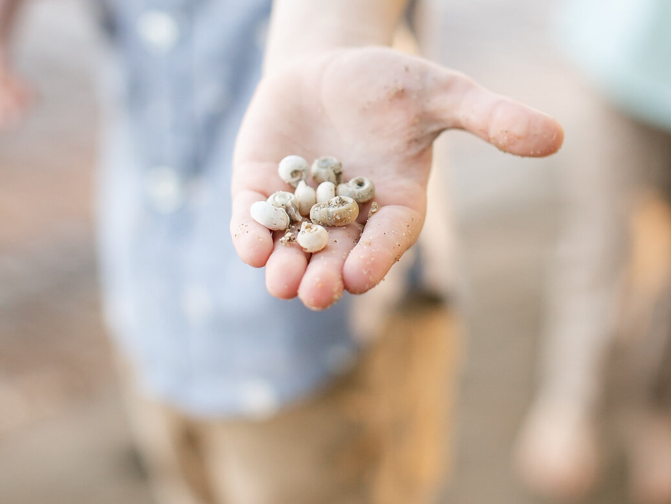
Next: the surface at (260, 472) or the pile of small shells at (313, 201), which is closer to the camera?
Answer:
the pile of small shells at (313, 201)
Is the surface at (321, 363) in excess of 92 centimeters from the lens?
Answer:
no
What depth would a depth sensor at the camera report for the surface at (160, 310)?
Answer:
about 73.8 centimeters
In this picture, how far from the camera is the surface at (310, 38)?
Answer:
about 50.4 centimeters
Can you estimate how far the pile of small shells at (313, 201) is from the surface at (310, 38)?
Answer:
about 7.1 centimeters
